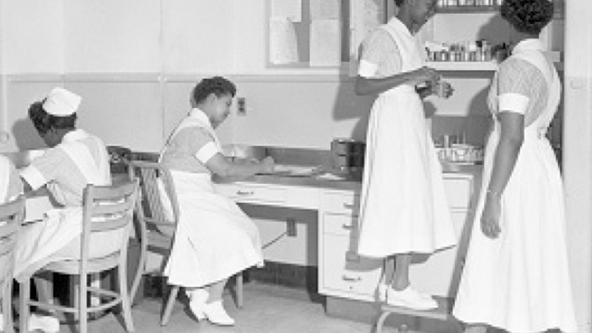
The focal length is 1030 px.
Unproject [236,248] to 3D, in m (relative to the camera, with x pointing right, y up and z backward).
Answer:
(-0.29, -0.40, -5.05)

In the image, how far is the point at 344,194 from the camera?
5.11 meters

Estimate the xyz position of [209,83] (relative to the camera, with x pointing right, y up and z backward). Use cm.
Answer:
(-42, 41, -505)

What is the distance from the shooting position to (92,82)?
20.8 feet

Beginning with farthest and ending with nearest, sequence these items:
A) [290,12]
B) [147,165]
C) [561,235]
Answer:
[290,12]
[147,165]
[561,235]

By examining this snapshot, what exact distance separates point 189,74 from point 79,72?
0.76 meters

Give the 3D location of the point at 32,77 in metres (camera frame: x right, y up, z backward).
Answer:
(-1.59, 0.54, -6.17)

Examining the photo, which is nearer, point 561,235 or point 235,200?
point 561,235

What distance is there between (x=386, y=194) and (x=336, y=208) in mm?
555

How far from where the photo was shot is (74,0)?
6.33 metres

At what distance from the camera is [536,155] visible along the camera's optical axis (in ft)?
13.5

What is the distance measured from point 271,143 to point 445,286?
1.63m

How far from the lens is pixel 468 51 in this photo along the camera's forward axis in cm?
504

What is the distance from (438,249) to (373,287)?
470 millimetres

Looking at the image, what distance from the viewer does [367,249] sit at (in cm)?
470

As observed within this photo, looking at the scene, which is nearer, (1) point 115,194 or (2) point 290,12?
(1) point 115,194

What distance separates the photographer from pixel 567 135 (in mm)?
4344

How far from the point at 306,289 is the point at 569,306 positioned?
81.0 inches

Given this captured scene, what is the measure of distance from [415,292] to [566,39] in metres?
1.32

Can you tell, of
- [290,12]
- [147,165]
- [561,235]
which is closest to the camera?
[561,235]

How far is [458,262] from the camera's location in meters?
4.87

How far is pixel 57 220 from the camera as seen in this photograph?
466 centimetres

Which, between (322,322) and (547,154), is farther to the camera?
(322,322)
